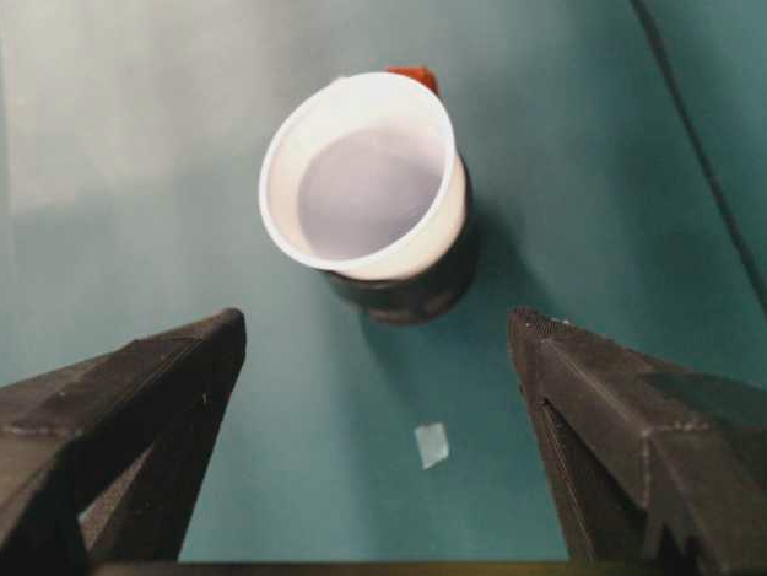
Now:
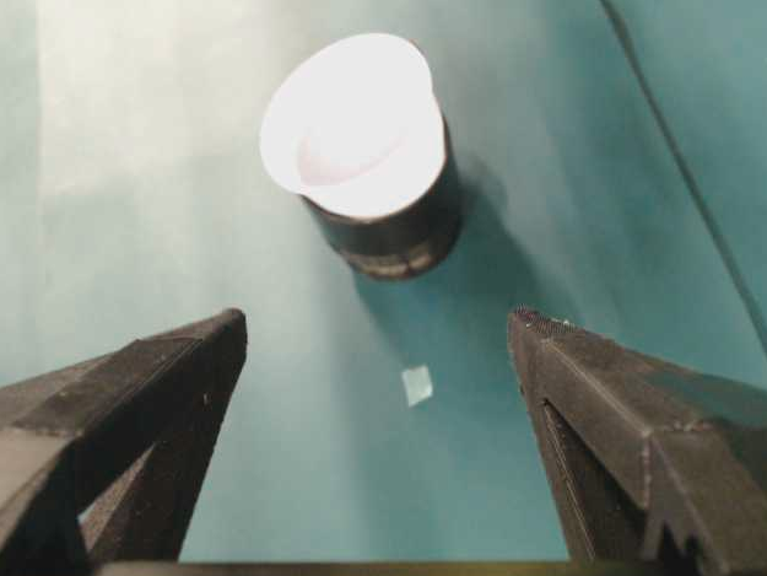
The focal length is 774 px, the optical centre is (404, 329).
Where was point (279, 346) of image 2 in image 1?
[280, 397]
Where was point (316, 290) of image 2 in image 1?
[318, 333]
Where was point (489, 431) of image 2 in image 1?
[511, 498]
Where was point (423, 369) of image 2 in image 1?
[439, 426]
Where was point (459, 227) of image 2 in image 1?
[475, 264]
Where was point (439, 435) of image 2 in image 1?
[458, 501]
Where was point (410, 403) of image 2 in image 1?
[425, 465]
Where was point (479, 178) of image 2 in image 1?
[495, 206]
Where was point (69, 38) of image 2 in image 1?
[30, 27]
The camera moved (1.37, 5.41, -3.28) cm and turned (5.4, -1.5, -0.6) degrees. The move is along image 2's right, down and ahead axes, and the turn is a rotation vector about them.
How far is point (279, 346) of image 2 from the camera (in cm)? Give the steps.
Match in image 1: (280, 397)
Lens distortion: small
Without the rotation = (280, 397) rotated by (-5.4, 1.5, 0.6) degrees = (298, 470)
Parallax in y = 470 - 346 = 124 px
Pixels from centre = 470 - 329 = 141 px
Depth = (focal length * move down - pixels from centre * move ahead) / parallax = (774 * 5.41 - 141 * (-3.28)) / 124 = (4187.34 - (-462.48)) / 124 = 4649.82 / 124 = 37.5 cm
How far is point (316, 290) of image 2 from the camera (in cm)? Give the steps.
Match in image 1: (318, 333)
Lens distortion: small
Without the rotation = (318, 333) rotated by (-5.4, 1.5, 0.6) degrees = (338, 405)
Parallax in y = 405 - 290 = 115 px
Pixels from centre = 405 - 329 = 76 px
Depth = (focal length * move down - pixels from centre * move ahead) / parallax = (774 * 5.41 - 76 * (-3.28)) / 115 = (4187.34 - (-249.28)) / 115 = 4436.62 / 115 = 38.6 cm
